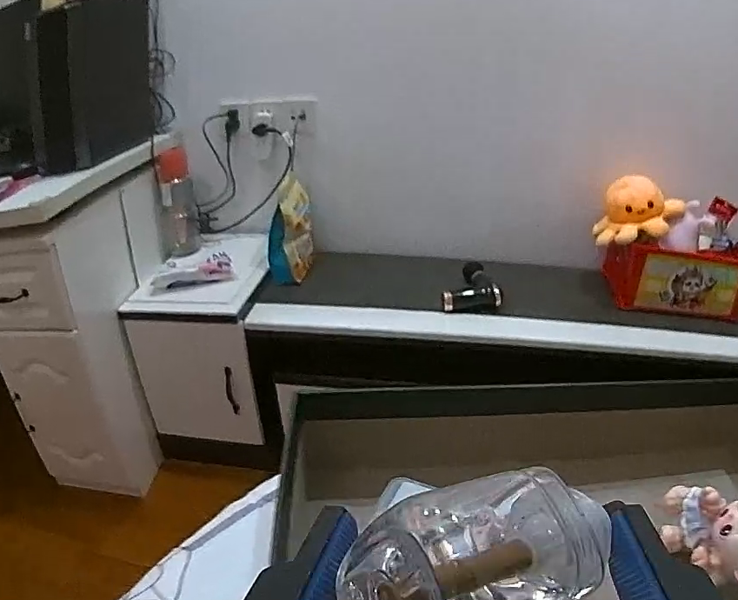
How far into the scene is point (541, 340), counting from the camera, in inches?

roughly 38.6 in

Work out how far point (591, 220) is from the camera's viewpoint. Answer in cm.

roughly 123.2 cm

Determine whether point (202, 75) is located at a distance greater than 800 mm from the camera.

yep

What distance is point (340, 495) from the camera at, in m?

roughly 0.270 m

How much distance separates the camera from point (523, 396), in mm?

roughly 268 mm

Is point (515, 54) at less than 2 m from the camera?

yep

